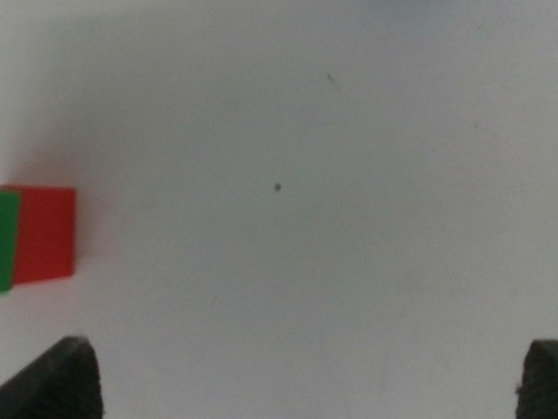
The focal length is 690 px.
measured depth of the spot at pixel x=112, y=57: 14.8 in
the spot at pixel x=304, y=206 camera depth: 13.5 in
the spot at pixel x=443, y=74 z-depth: 12.7 in
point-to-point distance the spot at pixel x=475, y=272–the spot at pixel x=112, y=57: 8.7 in
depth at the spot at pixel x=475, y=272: 12.5 in
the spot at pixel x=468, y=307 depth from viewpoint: 12.6 in
